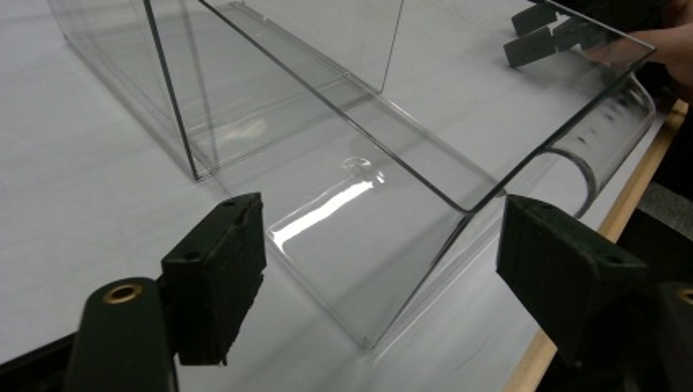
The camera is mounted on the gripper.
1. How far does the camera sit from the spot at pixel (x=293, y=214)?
19 cm.
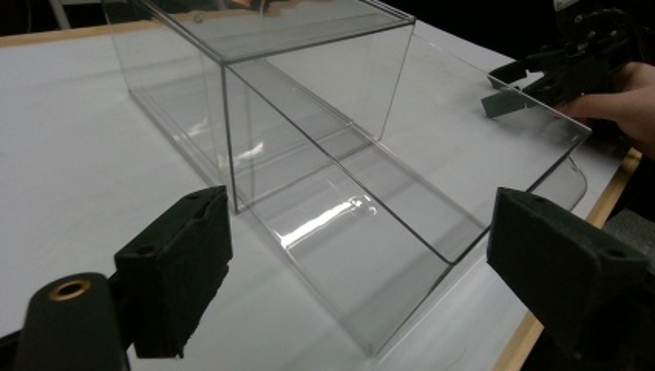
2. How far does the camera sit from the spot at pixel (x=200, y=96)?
20 cm.
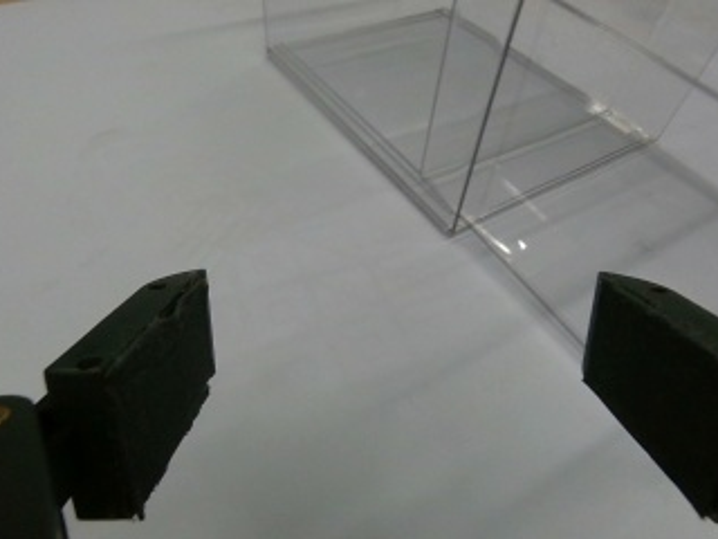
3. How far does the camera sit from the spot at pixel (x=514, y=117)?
28 cm.
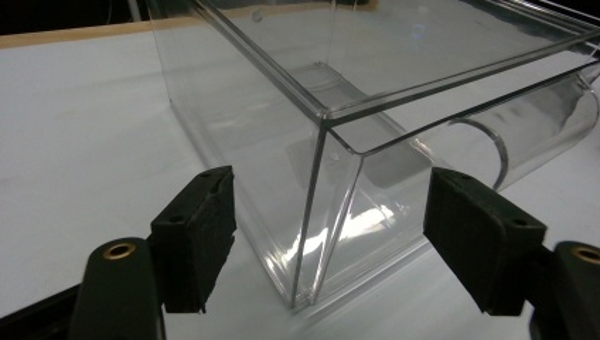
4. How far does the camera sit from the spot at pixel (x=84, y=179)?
19 cm.
